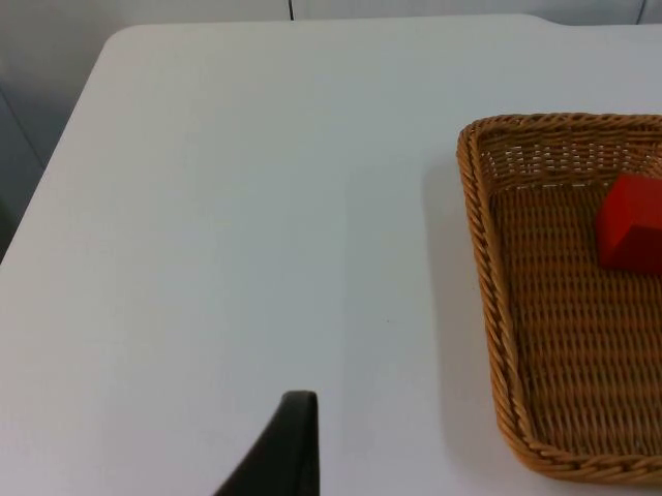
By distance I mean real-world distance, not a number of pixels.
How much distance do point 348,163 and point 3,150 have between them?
0.560m

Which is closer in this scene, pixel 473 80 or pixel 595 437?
pixel 595 437

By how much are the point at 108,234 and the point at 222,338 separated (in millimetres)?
156

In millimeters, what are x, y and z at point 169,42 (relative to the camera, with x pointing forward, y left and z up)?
(741, 193, 252)

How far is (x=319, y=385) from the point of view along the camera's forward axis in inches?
17.43

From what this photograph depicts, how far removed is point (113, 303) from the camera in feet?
1.636

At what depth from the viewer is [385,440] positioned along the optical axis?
0.415 metres

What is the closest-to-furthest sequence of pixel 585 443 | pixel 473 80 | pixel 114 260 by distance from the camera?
pixel 585 443
pixel 114 260
pixel 473 80

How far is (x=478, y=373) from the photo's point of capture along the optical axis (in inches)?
17.38

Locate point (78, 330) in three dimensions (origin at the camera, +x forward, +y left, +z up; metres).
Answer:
(0.484, 0.195, -0.053)

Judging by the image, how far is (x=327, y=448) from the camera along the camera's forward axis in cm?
41.3

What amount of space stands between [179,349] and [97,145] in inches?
10.48

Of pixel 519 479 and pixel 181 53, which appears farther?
pixel 181 53

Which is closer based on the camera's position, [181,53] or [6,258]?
[6,258]

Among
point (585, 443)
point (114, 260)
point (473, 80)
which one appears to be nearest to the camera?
point (585, 443)

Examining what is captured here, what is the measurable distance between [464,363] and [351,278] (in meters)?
0.112

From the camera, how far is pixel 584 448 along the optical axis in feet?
1.290

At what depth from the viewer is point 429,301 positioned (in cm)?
48.4

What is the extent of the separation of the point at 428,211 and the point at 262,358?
0.640ft

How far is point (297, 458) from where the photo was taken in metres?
0.119

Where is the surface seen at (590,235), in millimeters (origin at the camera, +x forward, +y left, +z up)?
(504, -201, 20)

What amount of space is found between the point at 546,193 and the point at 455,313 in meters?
0.143

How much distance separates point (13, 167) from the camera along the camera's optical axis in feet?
2.990
